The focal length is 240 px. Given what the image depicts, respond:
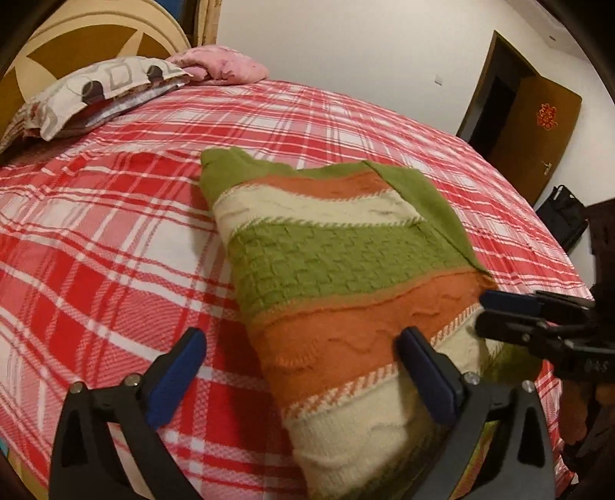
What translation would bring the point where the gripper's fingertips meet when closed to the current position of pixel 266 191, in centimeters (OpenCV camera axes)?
(-2.0, -7.6, 0.5)

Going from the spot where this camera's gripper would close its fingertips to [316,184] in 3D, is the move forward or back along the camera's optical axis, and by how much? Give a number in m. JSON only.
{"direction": "forward", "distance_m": 0.038}

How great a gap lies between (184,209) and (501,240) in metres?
0.456

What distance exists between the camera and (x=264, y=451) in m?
0.082

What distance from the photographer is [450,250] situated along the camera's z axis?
0.480ft

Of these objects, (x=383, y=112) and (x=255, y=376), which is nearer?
(x=255, y=376)

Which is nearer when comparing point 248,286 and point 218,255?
point 248,286

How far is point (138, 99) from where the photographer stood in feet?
1.259

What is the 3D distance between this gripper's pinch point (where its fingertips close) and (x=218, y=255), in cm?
6.9

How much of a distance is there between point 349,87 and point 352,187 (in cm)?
200.8

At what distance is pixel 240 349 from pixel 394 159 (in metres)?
0.407

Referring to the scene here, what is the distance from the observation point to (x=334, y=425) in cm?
6.4

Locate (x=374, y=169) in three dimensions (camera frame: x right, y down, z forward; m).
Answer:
(0.068, -0.084, 0.198)

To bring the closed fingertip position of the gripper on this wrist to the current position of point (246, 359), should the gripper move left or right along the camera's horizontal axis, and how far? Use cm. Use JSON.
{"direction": "left", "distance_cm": 2.8}

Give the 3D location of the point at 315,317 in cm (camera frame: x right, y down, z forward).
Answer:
(0.5, 2.1, 8.8)

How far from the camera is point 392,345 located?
9.2cm

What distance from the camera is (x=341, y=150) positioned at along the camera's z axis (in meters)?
0.333

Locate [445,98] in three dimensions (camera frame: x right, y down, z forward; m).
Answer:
(1.392, -1.569, 1.528)

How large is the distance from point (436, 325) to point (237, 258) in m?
0.106

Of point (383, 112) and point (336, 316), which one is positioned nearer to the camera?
point (336, 316)

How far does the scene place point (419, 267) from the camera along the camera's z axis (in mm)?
126

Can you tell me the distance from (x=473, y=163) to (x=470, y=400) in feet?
3.132

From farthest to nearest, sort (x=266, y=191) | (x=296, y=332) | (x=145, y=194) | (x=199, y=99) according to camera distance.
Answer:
(x=199, y=99), (x=145, y=194), (x=266, y=191), (x=296, y=332)

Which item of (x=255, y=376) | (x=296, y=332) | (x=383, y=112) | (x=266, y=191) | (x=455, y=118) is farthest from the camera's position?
(x=455, y=118)

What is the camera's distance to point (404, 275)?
118 mm

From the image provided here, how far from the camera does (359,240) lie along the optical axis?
0.128 m

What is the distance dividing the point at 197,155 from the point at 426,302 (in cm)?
26.3
